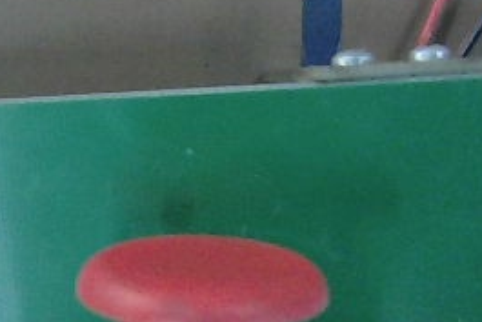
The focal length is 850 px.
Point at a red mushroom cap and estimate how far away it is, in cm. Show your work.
Location: (200, 286)
Opposite edges: (79, 297), (328, 297)
Span in the image = 328 − 79 = 249 px
Real span ≈ 4.1 cm
Distance = focal length × real span / span in the image = 850 × 4.1 / 249 = 14.0 cm
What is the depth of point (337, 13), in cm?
22.2
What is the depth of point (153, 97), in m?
0.158
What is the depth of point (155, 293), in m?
0.134
